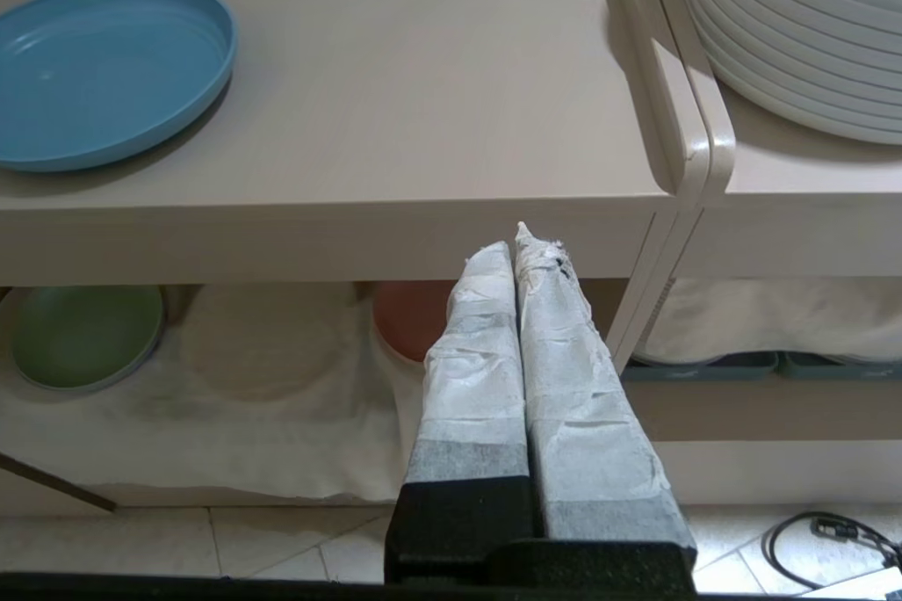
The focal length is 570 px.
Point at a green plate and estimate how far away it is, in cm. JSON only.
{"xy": [82, 334], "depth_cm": 76.7}
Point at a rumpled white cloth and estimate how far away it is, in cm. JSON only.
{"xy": [192, 434], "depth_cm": 72.9}
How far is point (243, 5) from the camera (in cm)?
44.2
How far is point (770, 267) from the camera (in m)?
0.406
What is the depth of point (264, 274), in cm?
40.8
